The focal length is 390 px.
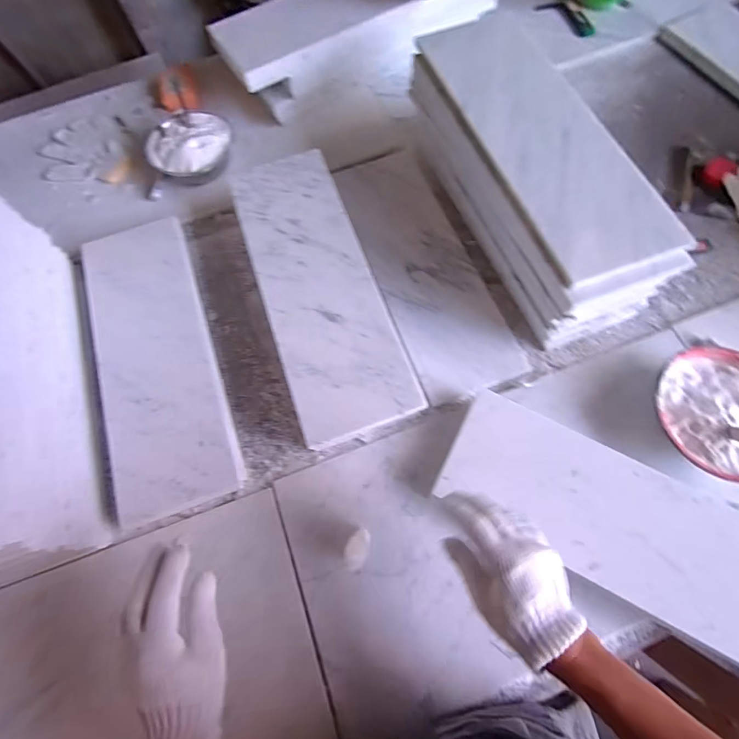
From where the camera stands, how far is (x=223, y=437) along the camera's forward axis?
52.6 centimetres

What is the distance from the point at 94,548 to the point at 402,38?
0.971 meters

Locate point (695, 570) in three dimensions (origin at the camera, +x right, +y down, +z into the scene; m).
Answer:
(0.363, 0.224, 0.437)

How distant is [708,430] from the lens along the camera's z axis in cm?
48.0

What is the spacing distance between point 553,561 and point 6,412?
1.887ft

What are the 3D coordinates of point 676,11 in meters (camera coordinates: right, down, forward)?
(0.663, -0.773, 0.846)

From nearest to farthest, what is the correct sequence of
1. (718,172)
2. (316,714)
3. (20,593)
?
1. (316,714)
2. (20,593)
3. (718,172)

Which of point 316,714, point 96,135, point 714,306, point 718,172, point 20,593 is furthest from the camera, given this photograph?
point 96,135

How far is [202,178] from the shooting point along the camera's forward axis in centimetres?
69.5

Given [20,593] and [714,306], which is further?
[714,306]

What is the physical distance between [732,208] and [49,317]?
3.546 feet

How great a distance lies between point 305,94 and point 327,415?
2.056 feet

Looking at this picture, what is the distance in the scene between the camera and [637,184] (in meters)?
0.467

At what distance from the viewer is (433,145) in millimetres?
665

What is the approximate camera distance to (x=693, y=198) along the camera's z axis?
2.193ft

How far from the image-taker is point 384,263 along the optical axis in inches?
25.01

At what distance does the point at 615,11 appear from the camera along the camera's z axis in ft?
2.778

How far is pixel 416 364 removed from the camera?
0.574m

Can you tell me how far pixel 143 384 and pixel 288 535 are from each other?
0.290 metres

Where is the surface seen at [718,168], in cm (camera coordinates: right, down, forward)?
(59.8, -34.5, 67.1)

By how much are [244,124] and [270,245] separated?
30.4 centimetres

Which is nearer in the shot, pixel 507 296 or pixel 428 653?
pixel 428 653

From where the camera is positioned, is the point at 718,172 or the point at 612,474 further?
the point at 718,172
